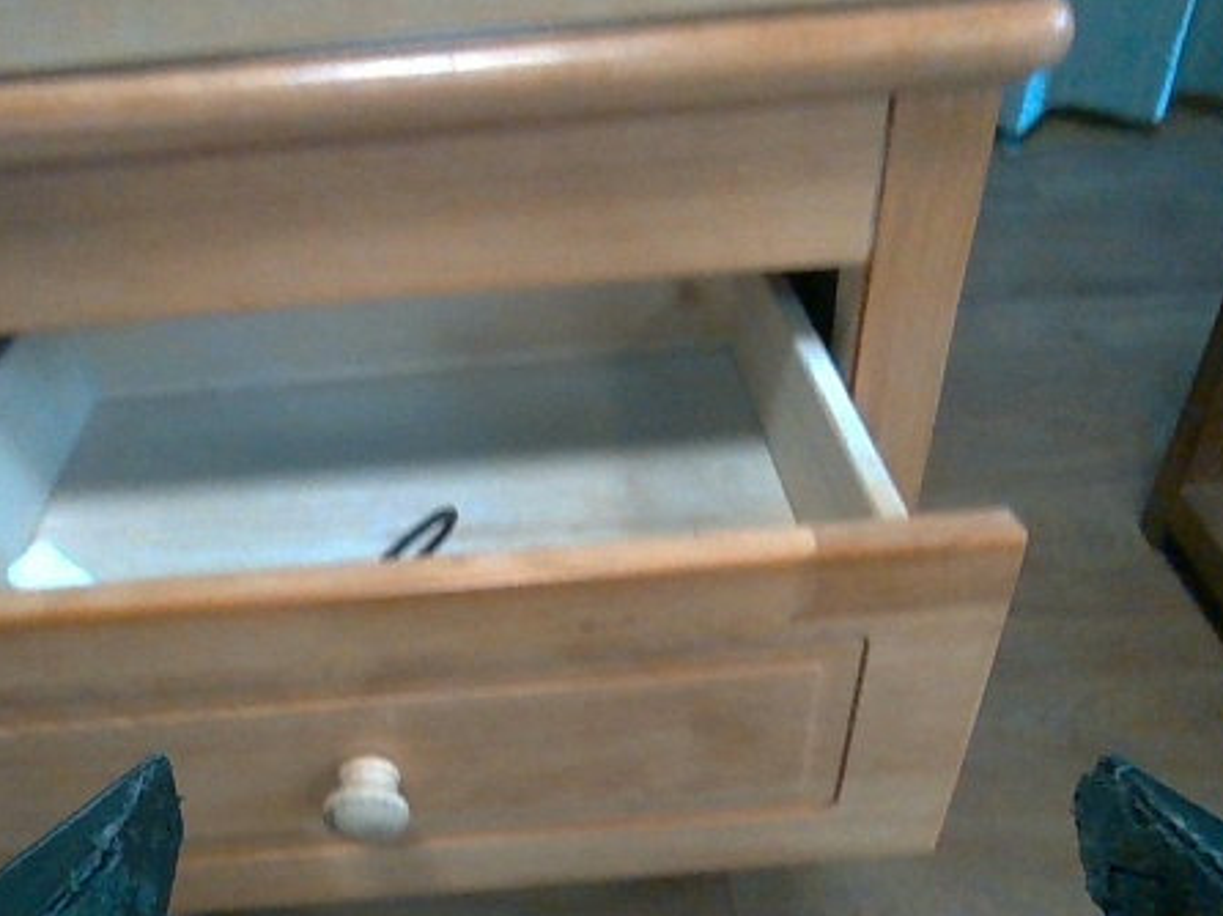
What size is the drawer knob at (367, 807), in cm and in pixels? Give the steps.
Actual span ≈ 2.4 cm
Opposite edges: (367, 758), (367, 840)
Apparent span = 840 − 758 = 82 px
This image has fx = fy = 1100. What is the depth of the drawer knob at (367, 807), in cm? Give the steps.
Depth = focal length × actual span ÷ apparent span = 1100 × 2.4 ÷ 82 = 32.2 cm
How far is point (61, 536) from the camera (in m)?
0.481
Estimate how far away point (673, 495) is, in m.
0.474
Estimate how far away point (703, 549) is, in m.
0.285
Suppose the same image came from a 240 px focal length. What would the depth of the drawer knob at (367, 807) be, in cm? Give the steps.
Depth = focal length × actual span ÷ apparent span = 240 × 2.4 ÷ 82 = 7.0 cm
